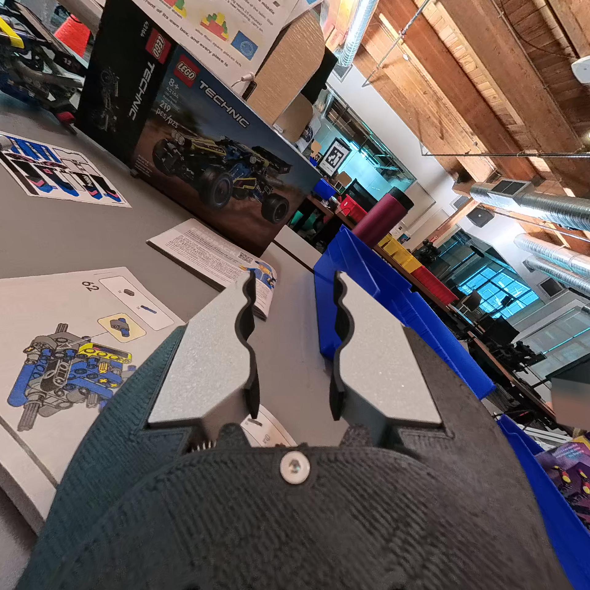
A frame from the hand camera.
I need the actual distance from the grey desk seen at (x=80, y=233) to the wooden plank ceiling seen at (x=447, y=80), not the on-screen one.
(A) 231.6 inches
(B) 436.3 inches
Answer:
A
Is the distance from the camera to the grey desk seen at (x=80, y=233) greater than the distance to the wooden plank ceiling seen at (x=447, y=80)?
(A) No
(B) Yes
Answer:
A
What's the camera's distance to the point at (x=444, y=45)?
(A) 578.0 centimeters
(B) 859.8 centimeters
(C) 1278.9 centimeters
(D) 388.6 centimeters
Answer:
D
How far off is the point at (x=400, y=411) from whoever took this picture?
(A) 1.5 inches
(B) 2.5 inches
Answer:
B
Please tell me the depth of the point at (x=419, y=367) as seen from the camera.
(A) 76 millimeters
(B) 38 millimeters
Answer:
A
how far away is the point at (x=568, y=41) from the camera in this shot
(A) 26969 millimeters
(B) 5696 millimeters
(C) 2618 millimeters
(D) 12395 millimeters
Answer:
C
